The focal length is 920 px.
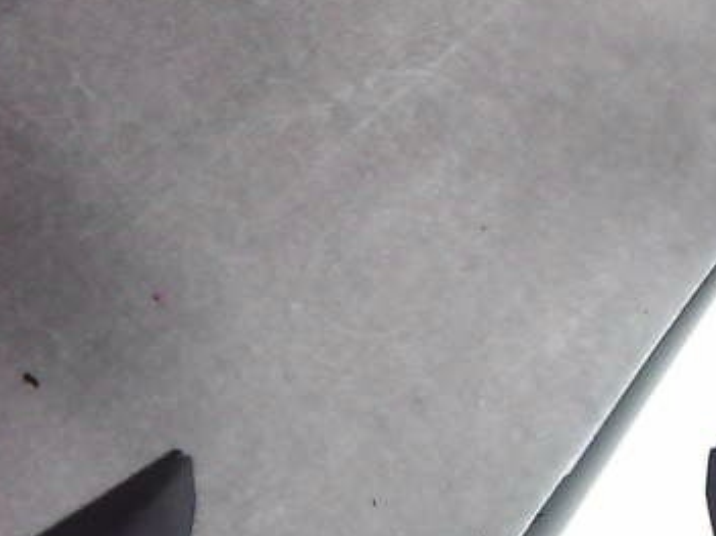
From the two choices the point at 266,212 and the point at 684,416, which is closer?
the point at 266,212

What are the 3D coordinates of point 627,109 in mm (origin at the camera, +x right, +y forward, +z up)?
(118, 397, 70)

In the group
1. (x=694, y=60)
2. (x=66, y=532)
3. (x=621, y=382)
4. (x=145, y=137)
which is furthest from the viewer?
(x=694, y=60)

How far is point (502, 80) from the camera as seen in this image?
0.376 metres

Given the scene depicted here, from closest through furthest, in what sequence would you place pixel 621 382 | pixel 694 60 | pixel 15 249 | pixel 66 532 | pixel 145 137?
pixel 66 532
pixel 15 249
pixel 145 137
pixel 621 382
pixel 694 60

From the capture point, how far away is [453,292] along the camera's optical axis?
34.2 centimetres

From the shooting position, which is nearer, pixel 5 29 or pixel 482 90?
pixel 5 29

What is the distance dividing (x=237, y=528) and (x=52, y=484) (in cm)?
5.6

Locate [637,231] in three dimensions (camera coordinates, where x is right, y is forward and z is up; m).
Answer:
(0.118, 0.381, 0.015)

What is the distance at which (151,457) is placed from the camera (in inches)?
11.43

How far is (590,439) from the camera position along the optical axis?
34.8 centimetres

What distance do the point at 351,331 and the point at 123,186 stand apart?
0.292 ft

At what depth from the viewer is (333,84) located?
346 mm

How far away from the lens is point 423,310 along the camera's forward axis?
1.101 ft

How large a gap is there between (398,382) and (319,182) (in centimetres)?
7.7

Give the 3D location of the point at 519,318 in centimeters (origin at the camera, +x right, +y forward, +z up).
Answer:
(6.1, 34.9, -2.0)

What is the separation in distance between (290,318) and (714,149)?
0.721 feet

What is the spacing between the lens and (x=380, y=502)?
0.312 metres

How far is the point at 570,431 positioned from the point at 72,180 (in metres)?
0.196

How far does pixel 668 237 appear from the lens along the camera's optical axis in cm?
38.6

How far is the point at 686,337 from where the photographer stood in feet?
1.235

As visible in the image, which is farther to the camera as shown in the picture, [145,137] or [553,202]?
[553,202]

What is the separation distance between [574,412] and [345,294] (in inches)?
3.94
